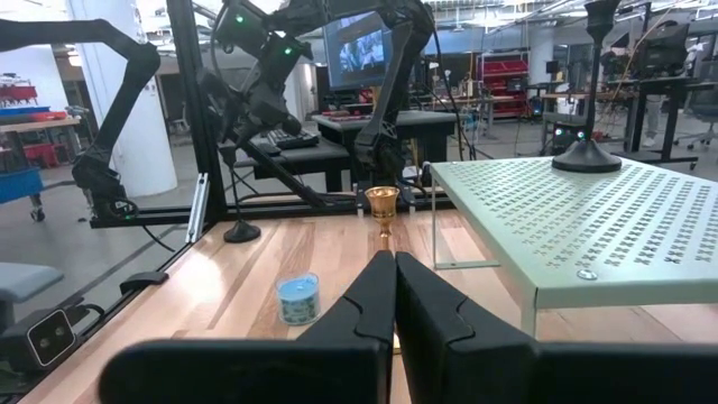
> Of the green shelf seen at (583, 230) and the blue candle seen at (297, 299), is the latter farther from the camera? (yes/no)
Yes.
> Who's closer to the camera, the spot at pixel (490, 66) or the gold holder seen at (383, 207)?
The gold holder seen at (383, 207).
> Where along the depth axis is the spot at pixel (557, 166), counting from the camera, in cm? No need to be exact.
42 centimeters.
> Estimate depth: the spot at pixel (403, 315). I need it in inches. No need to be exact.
3 inches.
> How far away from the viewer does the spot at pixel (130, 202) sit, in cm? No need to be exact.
78 centimeters.
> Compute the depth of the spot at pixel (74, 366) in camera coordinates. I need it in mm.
368 millimeters.
